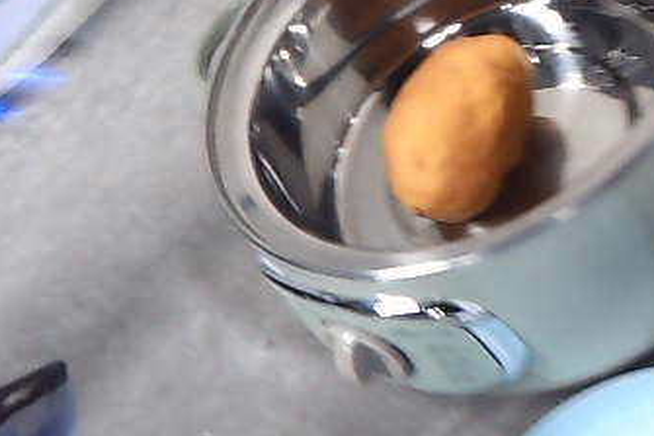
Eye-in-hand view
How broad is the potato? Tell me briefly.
Width-wise, the potato comes in at 0.067 metres.
